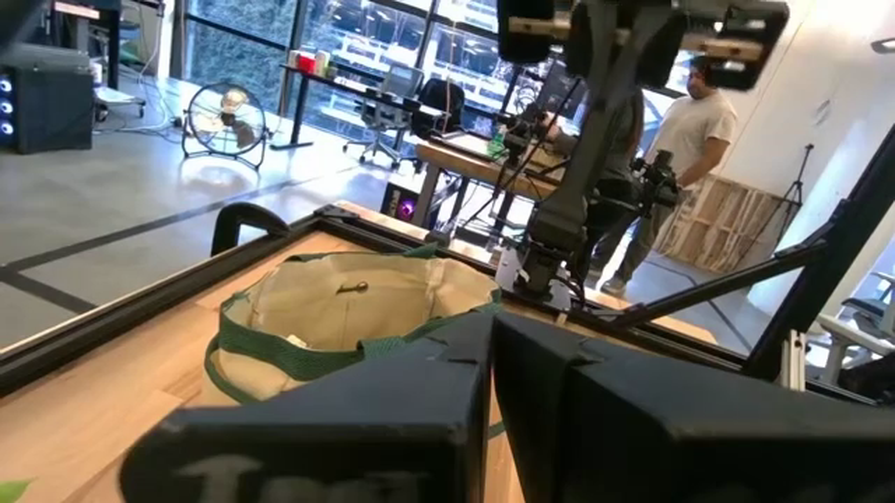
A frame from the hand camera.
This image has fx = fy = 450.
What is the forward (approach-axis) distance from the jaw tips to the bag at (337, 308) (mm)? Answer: 223 millimetres
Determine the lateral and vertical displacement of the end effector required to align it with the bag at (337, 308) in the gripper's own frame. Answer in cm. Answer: 9.9 centimetres to the left, 10.4 centimetres down
